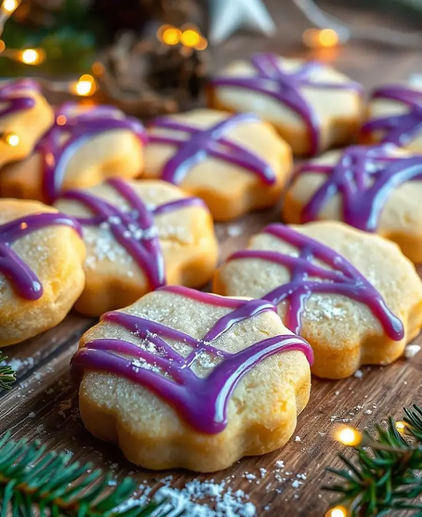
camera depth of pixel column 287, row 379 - 10 inches
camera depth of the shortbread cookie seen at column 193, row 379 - 10 inches
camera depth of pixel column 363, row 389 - 11 inches
